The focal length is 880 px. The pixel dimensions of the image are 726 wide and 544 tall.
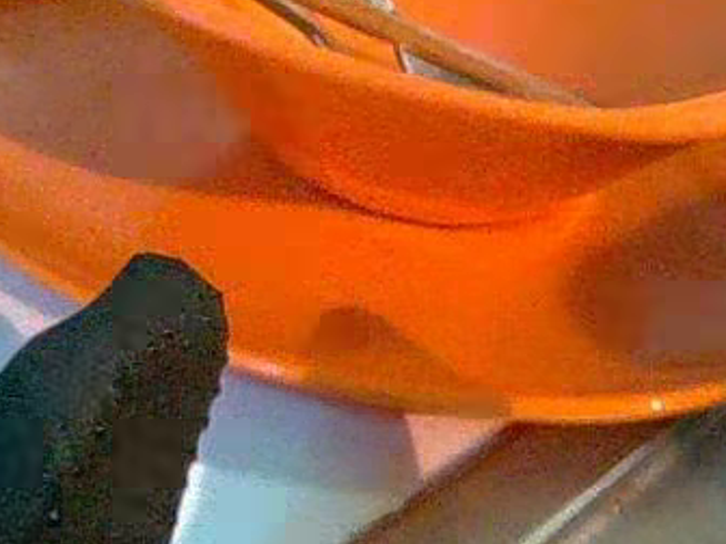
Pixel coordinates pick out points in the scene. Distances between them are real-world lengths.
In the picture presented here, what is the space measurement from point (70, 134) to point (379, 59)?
3.23 inches

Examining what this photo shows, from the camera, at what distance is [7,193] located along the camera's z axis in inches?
7.11

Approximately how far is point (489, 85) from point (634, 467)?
0.336ft

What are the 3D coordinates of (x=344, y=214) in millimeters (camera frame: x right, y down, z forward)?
(-4, -14, 203)

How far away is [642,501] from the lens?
147 millimetres

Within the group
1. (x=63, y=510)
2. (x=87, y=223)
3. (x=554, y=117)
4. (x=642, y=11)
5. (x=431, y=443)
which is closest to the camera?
(x=63, y=510)

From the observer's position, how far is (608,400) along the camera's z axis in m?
0.14

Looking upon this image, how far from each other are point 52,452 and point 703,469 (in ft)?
0.41

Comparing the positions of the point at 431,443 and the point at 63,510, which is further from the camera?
the point at 431,443

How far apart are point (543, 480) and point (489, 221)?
7.0 cm

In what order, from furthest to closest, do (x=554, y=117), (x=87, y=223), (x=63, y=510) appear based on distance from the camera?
(x=87, y=223) → (x=554, y=117) → (x=63, y=510)

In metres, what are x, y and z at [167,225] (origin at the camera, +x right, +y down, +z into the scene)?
(-0.042, -0.010, 0.190)

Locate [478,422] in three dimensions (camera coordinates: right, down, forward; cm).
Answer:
(2.1, 2.7, 16.0)

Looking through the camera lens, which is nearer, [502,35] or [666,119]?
[666,119]

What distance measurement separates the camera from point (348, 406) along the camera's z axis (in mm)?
161

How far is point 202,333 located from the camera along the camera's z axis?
0.09 m

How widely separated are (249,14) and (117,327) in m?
0.17

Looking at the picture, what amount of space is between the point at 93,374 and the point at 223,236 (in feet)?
0.38

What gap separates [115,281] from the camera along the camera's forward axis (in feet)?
0.31

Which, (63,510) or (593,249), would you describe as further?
(593,249)

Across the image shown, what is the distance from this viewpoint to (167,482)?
86 mm

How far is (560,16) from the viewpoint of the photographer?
258 mm

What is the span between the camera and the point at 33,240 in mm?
164
